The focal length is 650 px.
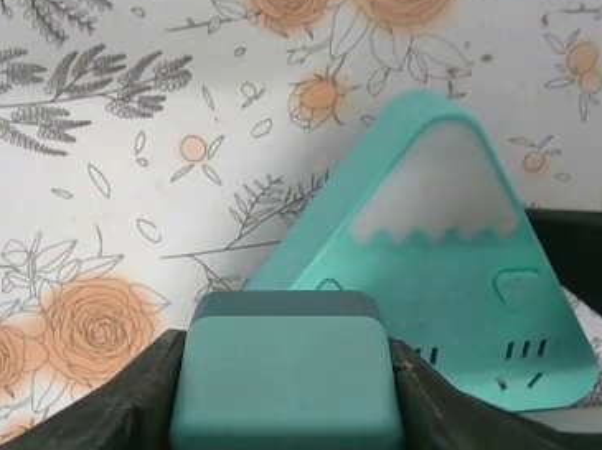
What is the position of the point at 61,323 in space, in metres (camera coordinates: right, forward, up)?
(-0.089, 0.237, -0.037)

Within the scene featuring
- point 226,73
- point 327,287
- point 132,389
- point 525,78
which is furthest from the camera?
point 525,78

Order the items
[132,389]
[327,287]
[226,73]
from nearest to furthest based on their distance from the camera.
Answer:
[132,389] < [327,287] < [226,73]

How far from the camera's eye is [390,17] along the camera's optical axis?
0.24m

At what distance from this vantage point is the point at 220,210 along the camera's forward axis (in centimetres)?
23.9

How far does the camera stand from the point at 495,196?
0.21 metres

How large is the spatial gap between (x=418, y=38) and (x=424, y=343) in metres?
0.11

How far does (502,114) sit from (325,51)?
0.240 feet

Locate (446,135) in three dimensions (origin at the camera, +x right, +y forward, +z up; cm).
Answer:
(4.4, 19.9, 2.7)

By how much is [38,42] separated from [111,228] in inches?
2.65

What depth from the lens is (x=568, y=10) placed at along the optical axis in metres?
0.25

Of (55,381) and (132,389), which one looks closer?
(132,389)

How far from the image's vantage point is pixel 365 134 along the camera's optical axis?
0.22 meters

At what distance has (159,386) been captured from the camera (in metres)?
0.11

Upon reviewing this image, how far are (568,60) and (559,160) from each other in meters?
0.04

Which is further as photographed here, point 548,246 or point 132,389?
point 548,246

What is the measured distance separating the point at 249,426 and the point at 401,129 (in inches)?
4.78

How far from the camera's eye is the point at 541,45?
9.85 inches

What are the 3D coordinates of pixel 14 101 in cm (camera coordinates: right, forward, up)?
(-9.8, 21.9, 4.2)

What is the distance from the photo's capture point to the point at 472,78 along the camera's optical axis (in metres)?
0.25

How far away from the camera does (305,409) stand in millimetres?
110

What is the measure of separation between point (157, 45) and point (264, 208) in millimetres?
69

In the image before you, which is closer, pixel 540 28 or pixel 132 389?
pixel 132 389
